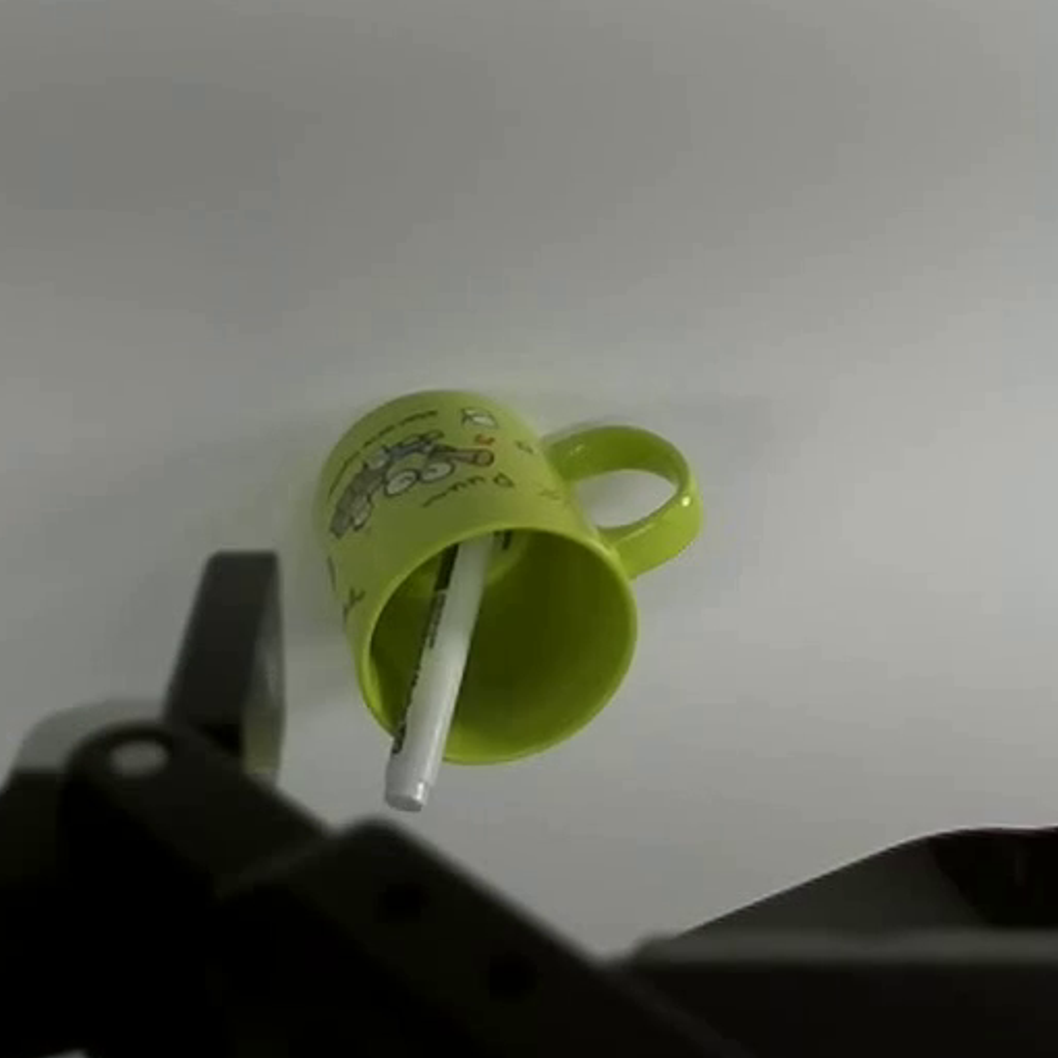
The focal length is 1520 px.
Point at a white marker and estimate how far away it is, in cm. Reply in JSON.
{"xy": [463, 563], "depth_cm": 47.2}
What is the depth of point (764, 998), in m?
0.093
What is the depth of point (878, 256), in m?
0.524
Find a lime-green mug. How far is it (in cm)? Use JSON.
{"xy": [436, 474], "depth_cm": 46.0}
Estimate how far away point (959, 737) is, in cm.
63.1
